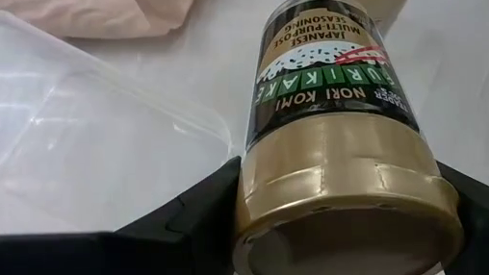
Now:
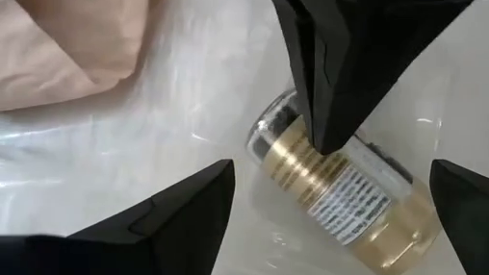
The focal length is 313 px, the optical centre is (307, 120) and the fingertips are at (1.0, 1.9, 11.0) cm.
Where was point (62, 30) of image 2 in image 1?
out of view
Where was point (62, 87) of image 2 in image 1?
[125, 25]
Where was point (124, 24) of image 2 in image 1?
out of view
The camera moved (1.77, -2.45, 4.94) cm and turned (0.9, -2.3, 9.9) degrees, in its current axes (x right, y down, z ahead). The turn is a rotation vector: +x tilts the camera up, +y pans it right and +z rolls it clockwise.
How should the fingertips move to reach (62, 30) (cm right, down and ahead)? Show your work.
Same point in image 1: out of view, so can't triangulate
Depth ≈ 21.9 cm
Right of the camera ≈ -17.4 cm
Down from the camera ≈ -6.5 cm
Offset = (right, down, depth) − fingertips = (-17.4, -6.5, 21.9) − (1.0, 1.9, 11.0) = (-18.4, -8.4, 10.9) cm
Is that point where the fingertips would close? no
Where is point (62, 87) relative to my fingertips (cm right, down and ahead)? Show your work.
Same point in image 1: (125, 25)
Lens distortion: small
Corrected for the turn = (125, 25) rotated by (-0.9, 2.3, -9.9) degrees = (129, 63)
Shift in x = 129 − 62 = 67 px
Pixels from centre = 129 − 307 = -178 px
Depth = (focal length × move right − pixels from centre × move ahead) ÷ shift = (313 × 1.77 − (-178) × 4.94) ÷ 67 = (554.01 − (-879.32)) ÷ 67 = 1433.33 ÷ 67 = 21.4 cm
Right of the camera ≈ -17.0 cm
Down from the camera ≈ -2.4 cm
Offset = (right, down, depth) − fingertips = (-17.0, -2.4, 21.4) − (1.0, 1.9, 11.0) = (-18.0, -4.3, 10.4) cm
Is that point where the fingertips would close? no
